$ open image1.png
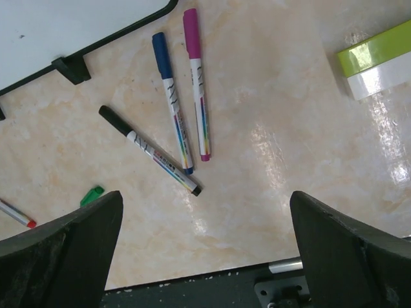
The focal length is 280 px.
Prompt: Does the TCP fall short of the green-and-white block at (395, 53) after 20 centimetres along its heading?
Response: no

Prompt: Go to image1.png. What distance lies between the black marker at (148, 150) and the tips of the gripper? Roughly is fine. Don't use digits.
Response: seventeen centimetres

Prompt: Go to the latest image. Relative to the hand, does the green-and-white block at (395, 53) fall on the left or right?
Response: right

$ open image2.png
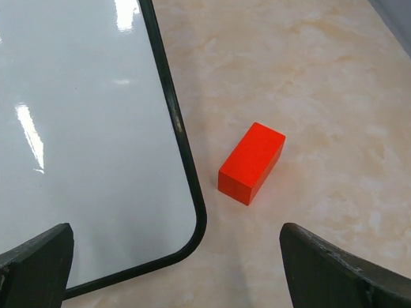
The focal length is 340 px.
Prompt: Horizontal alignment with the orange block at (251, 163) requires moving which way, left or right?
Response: right

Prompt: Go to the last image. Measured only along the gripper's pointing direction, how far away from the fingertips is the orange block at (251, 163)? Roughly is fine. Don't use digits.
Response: eight centimetres

